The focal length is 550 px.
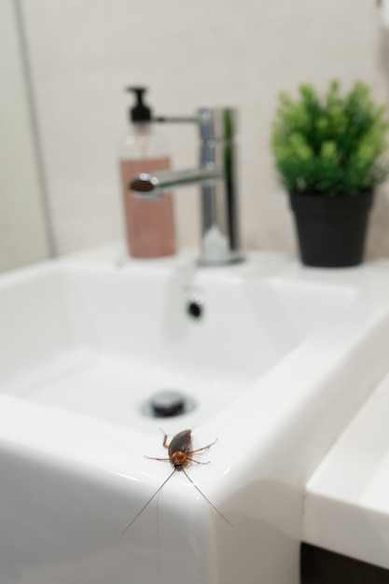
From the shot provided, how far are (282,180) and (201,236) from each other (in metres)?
0.15

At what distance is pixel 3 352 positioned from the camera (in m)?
0.71

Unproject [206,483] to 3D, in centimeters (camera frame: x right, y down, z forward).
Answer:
(1, 10, 29)

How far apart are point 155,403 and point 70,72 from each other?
0.56 metres

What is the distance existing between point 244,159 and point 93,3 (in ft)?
1.11

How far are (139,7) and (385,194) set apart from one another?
444 mm

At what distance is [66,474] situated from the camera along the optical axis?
325 mm

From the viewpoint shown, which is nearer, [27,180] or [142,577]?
[142,577]

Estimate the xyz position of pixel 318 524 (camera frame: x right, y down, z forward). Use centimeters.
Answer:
(9, 16, 38)

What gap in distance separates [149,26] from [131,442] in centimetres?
66

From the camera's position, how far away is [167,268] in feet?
2.44

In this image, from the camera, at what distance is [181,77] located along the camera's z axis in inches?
31.2

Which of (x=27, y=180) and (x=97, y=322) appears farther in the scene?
(x=27, y=180)

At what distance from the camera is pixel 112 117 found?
87 centimetres

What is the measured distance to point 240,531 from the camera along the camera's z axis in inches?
12.3

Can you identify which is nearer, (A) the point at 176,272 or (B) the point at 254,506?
(B) the point at 254,506

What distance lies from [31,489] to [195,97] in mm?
614

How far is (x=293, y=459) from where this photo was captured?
0.37m

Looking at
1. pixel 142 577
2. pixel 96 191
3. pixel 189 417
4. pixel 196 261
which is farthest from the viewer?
pixel 96 191

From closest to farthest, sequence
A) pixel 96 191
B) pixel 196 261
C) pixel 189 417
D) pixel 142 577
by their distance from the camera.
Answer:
pixel 142 577 < pixel 189 417 < pixel 196 261 < pixel 96 191

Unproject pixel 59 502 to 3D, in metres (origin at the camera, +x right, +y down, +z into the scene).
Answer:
(-0.08, 0.13, 0.34)

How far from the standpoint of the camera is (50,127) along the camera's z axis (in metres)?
0.94

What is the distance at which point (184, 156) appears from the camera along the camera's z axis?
0.83 meters
